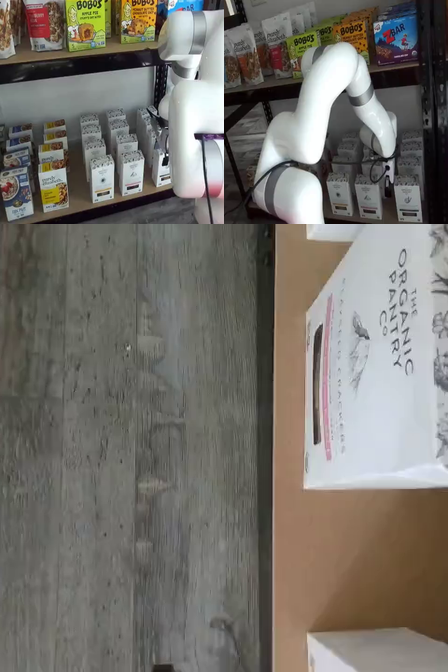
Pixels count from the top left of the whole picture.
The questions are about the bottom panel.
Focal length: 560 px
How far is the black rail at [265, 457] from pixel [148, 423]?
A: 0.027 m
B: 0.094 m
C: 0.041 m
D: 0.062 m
B: 0.094 m
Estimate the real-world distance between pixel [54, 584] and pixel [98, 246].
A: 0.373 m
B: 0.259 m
B: 0.259 m
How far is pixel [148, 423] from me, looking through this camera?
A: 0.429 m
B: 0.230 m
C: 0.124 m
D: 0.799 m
A: 0.429 m
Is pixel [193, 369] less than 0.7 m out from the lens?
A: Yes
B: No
A: Yes
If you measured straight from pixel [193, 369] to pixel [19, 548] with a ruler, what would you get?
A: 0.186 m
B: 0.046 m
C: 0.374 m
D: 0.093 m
A: 0.186 m
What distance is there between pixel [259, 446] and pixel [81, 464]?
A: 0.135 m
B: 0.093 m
A: 0.135 m
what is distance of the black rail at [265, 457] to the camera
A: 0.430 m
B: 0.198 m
A: 0.430 m
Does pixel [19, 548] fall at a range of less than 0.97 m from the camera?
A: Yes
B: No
A: Yes
